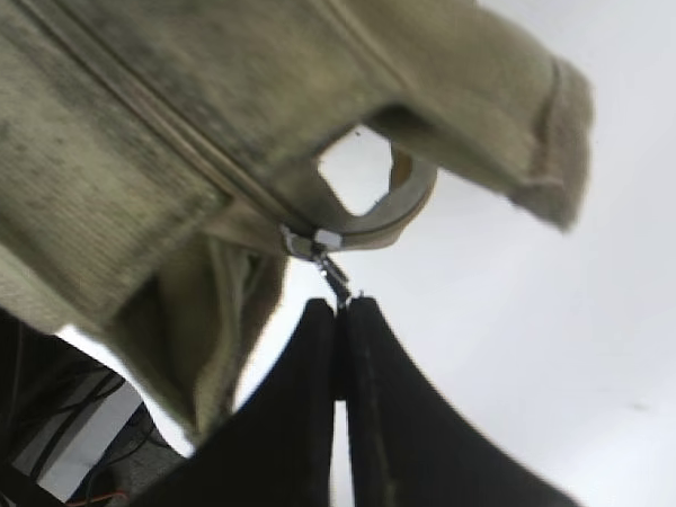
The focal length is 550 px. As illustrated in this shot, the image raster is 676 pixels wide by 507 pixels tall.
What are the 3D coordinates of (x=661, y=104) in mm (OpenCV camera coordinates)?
(156, -72, 264)

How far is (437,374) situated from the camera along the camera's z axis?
0.322 meters

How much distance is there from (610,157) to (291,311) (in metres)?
0.183

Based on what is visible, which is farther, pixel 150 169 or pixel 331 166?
pixel 331 166

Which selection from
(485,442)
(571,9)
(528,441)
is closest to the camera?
(485,442)

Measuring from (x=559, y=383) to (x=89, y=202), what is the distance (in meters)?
0.304

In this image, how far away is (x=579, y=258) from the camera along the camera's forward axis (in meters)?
0.295

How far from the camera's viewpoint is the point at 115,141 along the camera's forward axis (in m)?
0.084

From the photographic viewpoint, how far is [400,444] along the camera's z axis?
70 millimetres

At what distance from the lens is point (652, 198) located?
0.282 m

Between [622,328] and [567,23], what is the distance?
0.169 meters

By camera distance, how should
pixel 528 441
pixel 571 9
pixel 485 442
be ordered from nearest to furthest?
pixel 485 442, pixel 571 9, pixel 528 441

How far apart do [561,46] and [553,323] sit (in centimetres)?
14.8

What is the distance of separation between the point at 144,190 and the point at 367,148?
19.5 cm

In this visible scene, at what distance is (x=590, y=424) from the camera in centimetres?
33.6

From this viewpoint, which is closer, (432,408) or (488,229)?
(432,408)

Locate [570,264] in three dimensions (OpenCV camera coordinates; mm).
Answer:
(125, 6, 296)

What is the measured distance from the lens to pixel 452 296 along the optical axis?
30.3cm

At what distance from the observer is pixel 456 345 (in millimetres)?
315

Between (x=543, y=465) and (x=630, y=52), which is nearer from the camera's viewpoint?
(x=630, y=52)

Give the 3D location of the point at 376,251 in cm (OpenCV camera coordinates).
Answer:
(2.1, -0.1, 29.2)

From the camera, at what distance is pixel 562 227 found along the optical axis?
288 mm
